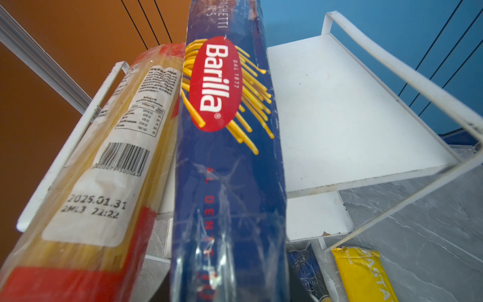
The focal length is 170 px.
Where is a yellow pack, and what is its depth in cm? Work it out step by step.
Location: (368, 286)
Endpoints: (343, 283), (383, 269)
Apparent size = sqrt((383 - 343)**2 + (283 - 269)**2) = 42 px
Actual size ~ 8.0 cm
Distance from the camera = focal length * actual size / apparent size = 170 * 8.0 / 42 = 32.4 cm
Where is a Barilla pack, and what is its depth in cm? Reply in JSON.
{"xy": [220, 54], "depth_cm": 10.9}
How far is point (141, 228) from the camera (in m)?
0.10
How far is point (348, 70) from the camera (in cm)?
18.0
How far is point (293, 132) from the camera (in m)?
0.14
